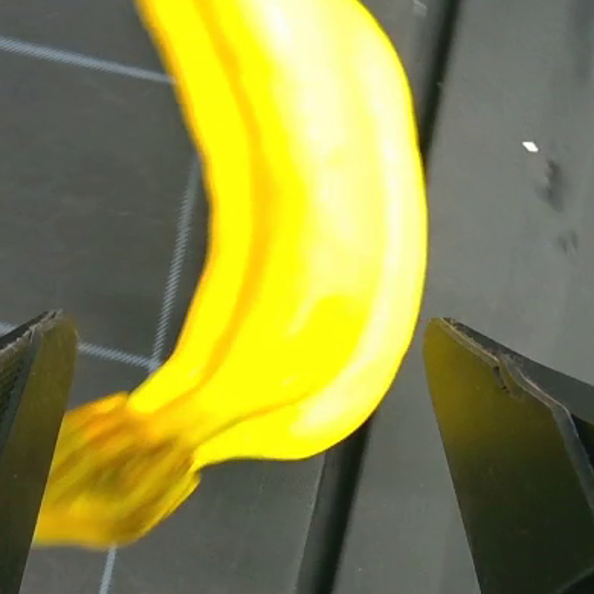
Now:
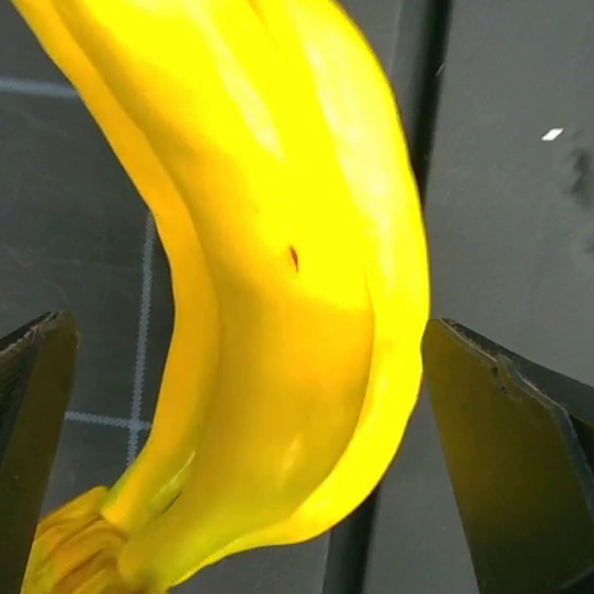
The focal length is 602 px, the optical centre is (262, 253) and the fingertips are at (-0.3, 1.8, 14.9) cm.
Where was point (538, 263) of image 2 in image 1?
[515, 252]
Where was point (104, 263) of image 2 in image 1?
[147, 217]
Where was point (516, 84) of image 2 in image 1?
[503, 104]
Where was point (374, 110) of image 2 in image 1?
[395, 95]
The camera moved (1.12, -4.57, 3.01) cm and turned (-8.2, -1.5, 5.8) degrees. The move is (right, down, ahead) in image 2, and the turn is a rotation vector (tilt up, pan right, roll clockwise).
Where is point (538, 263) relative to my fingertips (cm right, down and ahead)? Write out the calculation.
In image 1: (515, 252)
Lens distortion: small
Without the rotation = (515, 252) rotated by (8.2, 1.5, -5.8) degrees = (532, 138)
Shift in y = 138 - 263 = -125 px
Pixels from centre = 138 - 253 = -115 px
Depth = (focal length * move down - pixels from centre * move ahead) / shift = (602 * (-4.57) - (-115) * 3.01) / (-125) = (-2751.14 - (-346.15)) / (-125) = -2404.99 / (-125) = 19.2 cm
Right of the camera = (x - centre x) * depth / focal length = (538 - 262) * 19.2 / 602 = 8.8 cm
Down from the camera = (y - centre y) * depth / focal length = (263 - 253) * 19.2 / 602 = 0.3 cm
Offset = (right, down, depth) - fingertips = (8.8, 0.3, 19.2) - (-0.3, 1.8, 14.9) = (9.1, -1.5, 4.3) cm
Would closing now pinch that exact spot? no
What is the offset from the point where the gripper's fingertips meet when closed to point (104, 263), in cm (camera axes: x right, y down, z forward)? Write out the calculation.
In image 1: (147, 217)
Lens distortion: small
Without the rotation = (147, 217) rotated by (8.2, 1.5, -5.8) degrees = (154, 141)
Shift in y = 141 - 263 = -122 px
Pixels from centre = 141 - 253 = -112 px
Depth = (focal length * move down - pixels from centre * move ahead) / shift = (602 * (-4.57) - (-112) * 3.01) / (-122) = (-2751.14 - (-337.12)) / (-122) = -2414.02 / (-122) = 19.8 cm
Right of the camera = (x - centre x) * depth / focal length = (104 - 262) * 19.8 / 602 = -5.2 cm
Down from the camera = (y - centre y) * depth / focal length = (263 - 253) * 19.8 / 602 = 0.3 cm
Offset = (right, down, depth) - fingertips = (-5.2, 0.3, 19.8) - (-0.3, 1.8, 14.9) = (-4.9, -1.5, 4.9) cm
Would closing now pinch that exact spot? no
